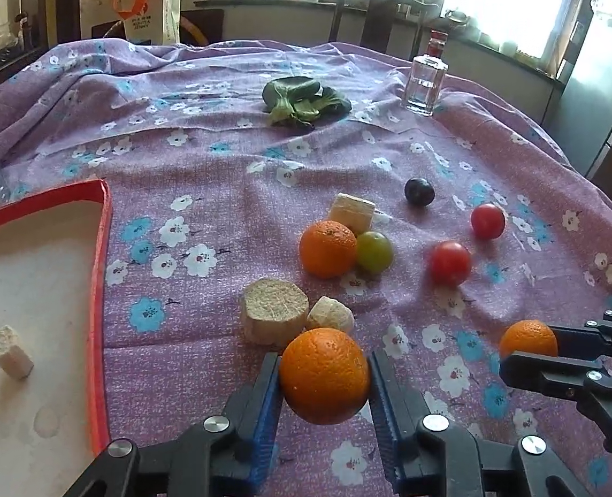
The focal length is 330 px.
- Estimate the distance that separates the point at (82, 380) and the point at (535, 97). Use meters. Digits only.
= 1.994
- Estimate the extra distance from the camera to the point at (158, 190) compared with the point at (124, 421). Use meters. Digits only.
= 0.128
- How much farther than the point at (82, 380) is the point at (510, 43) from the camera (meters)? Digits only.
= 1.048
- I'm trying to figure out if the point at (134, 219) or the point at (535, 97) is closer to the camera. Which?
= point at (134, 219)
- Is the point at (419, 27) at less than 3 m from the camera? Return a boolean.
= True
